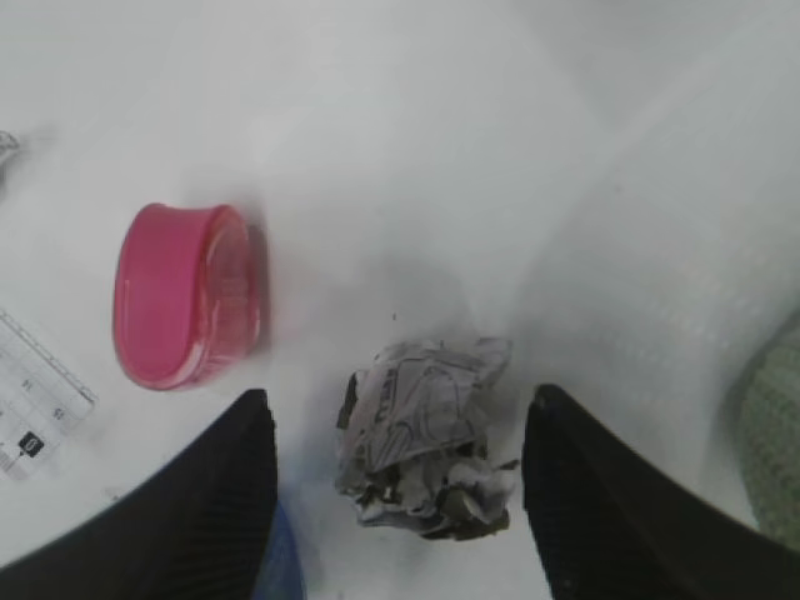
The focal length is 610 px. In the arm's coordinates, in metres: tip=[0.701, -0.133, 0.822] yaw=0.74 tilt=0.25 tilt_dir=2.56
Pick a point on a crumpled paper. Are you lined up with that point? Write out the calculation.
Crumpled paper: pixel (425, 438)
Going straight down, the gripper lands at: (398, 393)
Error right in the image ≈ 0.005 m
Error up in the image ≈ -0.006 m
Image right, in the arm's axes = (cos(yaw), sin(yaw)) = (cos(0.74), sin(0.74)) = (0.738, 0.674)
Image up, in the arm's axes = (-sin(yaw), cos(yaw)) = (-0.674, 0.738)
Move = error right × image right + error up × image up = 0.005 × (0.738, 0.674) + (-0.006) × (-0.674, 0.738) = (0.008, -0.001) m
Goal = tip + move = (0.701, -0.133) + (0.008, -0.001) = (0.709, -0.134) m
Distance to move = √(0.008² + (-0.001)²) = 0.008 m
Lined up (within 0.02 m)? 0.008 < 0.02, so yes
